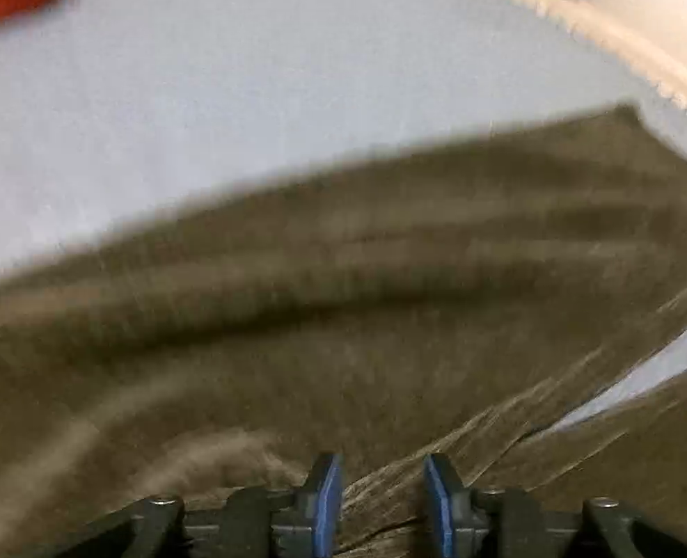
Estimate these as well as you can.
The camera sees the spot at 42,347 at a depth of 7.2 inches.
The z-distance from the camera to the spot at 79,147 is 11.5 inches.
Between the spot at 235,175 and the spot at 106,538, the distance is 9.1 inches.
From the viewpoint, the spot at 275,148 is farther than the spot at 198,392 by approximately 5.2 inches.
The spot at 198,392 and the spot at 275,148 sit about 7.1 inches from each other.
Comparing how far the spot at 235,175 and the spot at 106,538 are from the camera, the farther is the spot at 235,175.
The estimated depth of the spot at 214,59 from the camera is 16.0 inches.
